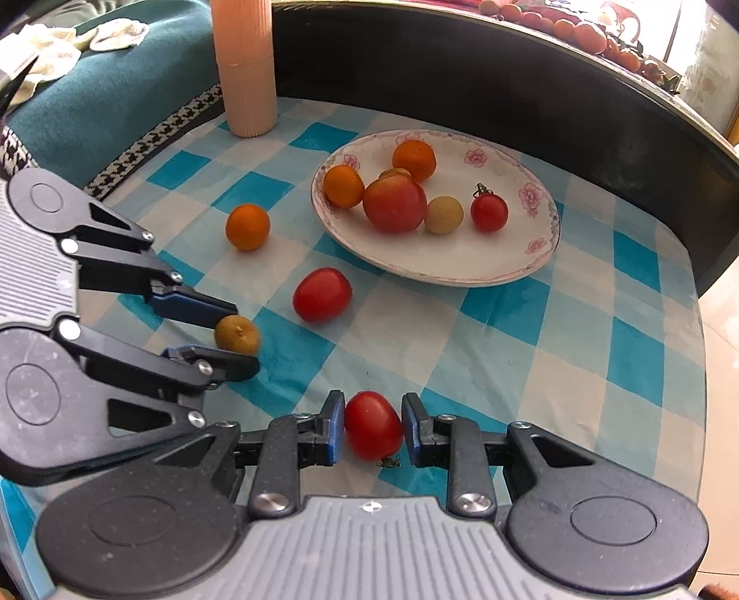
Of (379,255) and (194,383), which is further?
(379,255)

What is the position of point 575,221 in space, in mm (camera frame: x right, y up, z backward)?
(190, 93, -269)

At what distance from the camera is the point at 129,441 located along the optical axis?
0.079 m

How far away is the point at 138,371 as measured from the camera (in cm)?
10.0

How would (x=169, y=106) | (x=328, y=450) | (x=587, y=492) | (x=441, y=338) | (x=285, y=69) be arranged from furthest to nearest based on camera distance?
(x=285, y=69), (x=169, y=106), (x=441, y=338), (x=328, y=450), (x=587, y=492)

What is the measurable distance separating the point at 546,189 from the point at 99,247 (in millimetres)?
297

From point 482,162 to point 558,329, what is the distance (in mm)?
166

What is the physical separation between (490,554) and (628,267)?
11.97 inches

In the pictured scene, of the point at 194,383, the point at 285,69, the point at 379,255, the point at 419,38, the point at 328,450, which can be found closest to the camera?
the point at 328,450

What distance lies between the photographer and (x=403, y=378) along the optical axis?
7.57 inches

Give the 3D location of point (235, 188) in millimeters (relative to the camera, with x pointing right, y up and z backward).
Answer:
(-123, 121, -280)

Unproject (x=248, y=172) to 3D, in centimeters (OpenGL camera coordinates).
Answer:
(-11.7, 14.2, -29.3)

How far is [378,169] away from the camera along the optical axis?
0.277 m

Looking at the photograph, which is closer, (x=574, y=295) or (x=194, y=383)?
(x=194, y=383)

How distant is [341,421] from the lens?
126 millimetres

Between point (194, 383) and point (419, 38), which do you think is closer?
point (194, 383)

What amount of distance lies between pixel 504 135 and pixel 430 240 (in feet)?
0.605

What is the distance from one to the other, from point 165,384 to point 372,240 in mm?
168

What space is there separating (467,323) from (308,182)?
0.185 metres

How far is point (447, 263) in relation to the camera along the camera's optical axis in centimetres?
22.9

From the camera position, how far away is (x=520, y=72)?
0.241 metres

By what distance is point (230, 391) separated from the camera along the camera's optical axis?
0.604ft

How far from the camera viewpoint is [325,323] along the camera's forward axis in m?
0.211
